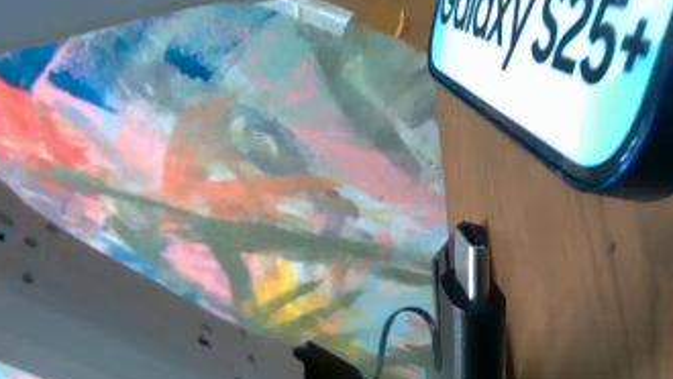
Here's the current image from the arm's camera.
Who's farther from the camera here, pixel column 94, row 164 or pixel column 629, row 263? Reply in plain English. I think pixel column 94, row 164.
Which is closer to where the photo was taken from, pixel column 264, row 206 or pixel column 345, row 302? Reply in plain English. Pixel column 264, row 206, by the look of it.
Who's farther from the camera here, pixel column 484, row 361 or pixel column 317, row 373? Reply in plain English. That's pixel column 317, row 373.
